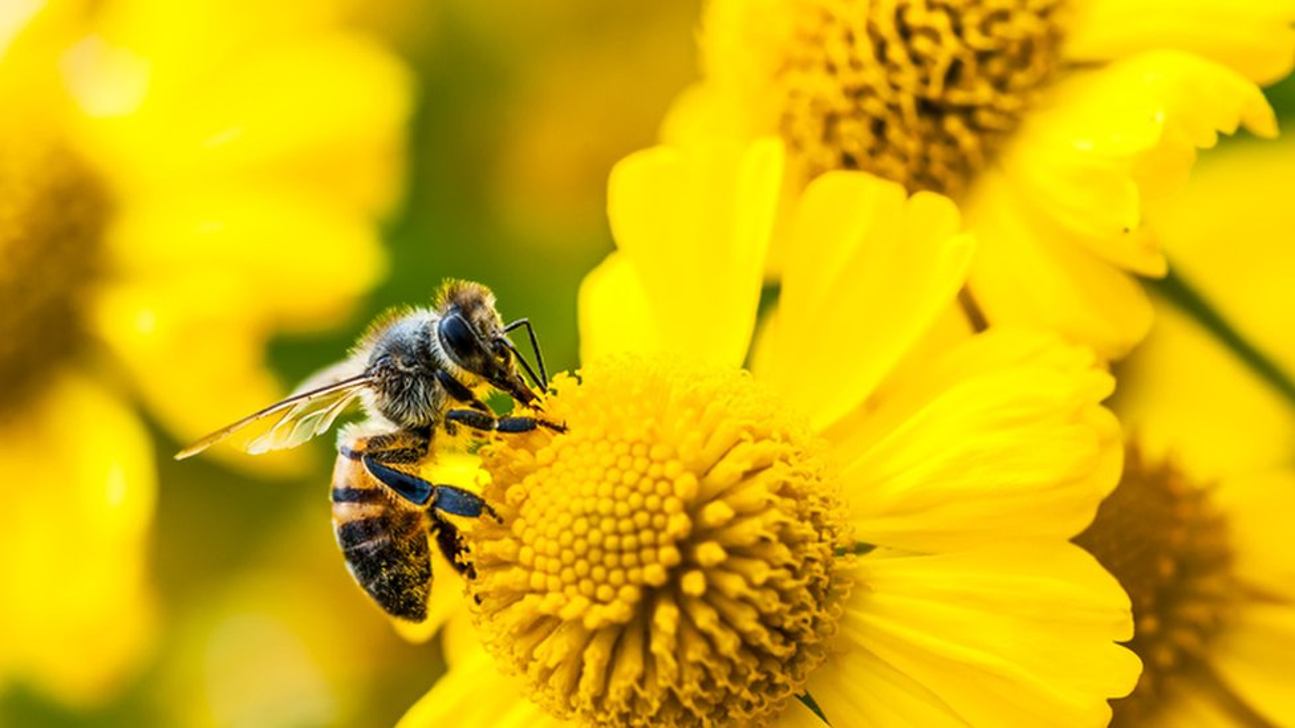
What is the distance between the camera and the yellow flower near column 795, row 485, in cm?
9.3 centimetres
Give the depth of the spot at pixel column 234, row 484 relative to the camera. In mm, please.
130 millimetres
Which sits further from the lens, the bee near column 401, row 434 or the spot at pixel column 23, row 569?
the spot at pixel column 23, row 569
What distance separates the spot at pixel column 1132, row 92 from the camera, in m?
0.095 metres
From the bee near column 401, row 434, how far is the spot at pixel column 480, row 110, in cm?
4.5 centimetres
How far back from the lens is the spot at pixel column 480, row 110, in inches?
5.5 inches
